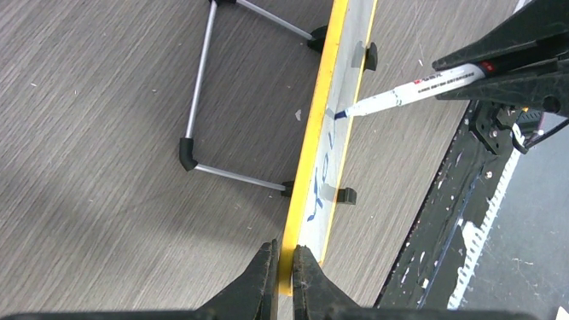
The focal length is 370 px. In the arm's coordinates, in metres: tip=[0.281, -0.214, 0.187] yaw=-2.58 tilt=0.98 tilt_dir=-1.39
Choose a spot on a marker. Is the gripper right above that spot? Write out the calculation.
Marker: pixel (448, 80)
Where the gripper would land: (183, 230)
Offset right in the image ≈ 0.094 m
Offset up in the image ≈ 0.084 m
Image right, in the arm's axes = (cos(yaw), sin(yaw)) = (cos(-2.58), sin(-2.58)) = (-0.846, -0.533)
Image up, in the arm's axes = (-sin(yaw), cos(yaw)) = (0.533, -0.846)
Move = offset right × image right + offset up × image up = 0.094 × (-0.846, -0.533) + 0.084 × (0.533, -0.846) = (-0.035, -0.121) m
Target = tip + move = (0.281, -0.214) + (-0.035, -0.121) = (0.246, -0.335) m
Distance to move = √((-0.035)² + (-0.121)²) = 0.126 m
Lined up (within 0.02 m)? 0.126 ≥ 0.02, so no
